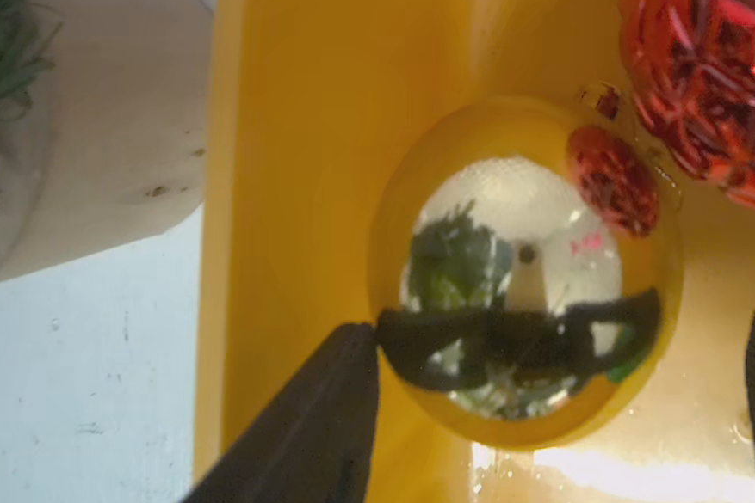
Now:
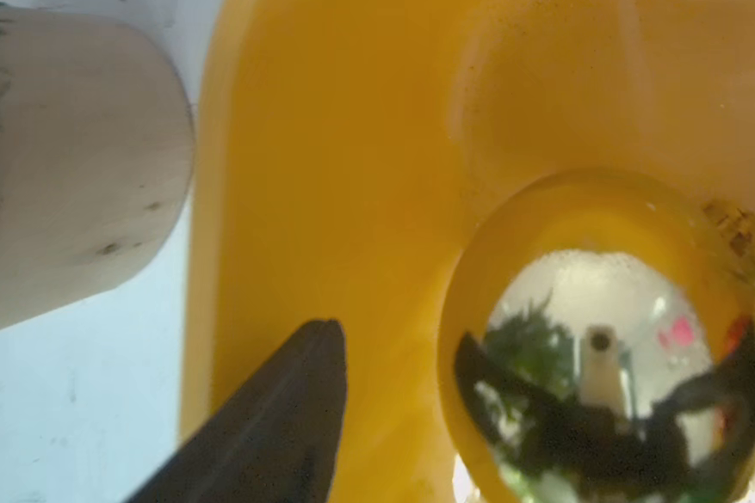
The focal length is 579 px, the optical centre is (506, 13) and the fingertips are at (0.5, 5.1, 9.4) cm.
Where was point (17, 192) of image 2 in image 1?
[71, 128]
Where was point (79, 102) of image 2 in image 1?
[127, 46]
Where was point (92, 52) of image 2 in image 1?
[138, 0]
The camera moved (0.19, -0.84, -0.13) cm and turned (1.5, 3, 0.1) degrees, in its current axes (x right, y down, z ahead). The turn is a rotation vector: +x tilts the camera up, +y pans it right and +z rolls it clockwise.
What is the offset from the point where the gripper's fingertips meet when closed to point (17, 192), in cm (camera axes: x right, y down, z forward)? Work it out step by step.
In image 1: (71, 128)
Lens distortion: small, but non-square pixels can throw off triangulation
Depth ≈ 12.4 cm
Right of the camera ≈ -10.5 cm
Down from the camera ≈ 3.6 cm
Offset = (right, down, depth) − fingertips = (-10.5, 3.6, 12.4) − (0.5, 5.1, 9.4) = (-11.0, -1.5, 3.0) cm
Between the fingers? no
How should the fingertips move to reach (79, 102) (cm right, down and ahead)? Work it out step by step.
In image 1: (127, 46)
Lens distortion: small, but non-square pixels can throw off triangulation
Depth ≈ 14.0 cm
Right of the camera ≈ -10.4 cm
Down from the camera ≈ 2.0 cm
Offset = (right, down, depth) − fingertips = (-10.4, 2.0, 14.0) − (0.5, 5.1, 9.4) = (-10.9, -3.1, 4.6) cm
Between the fingers? no
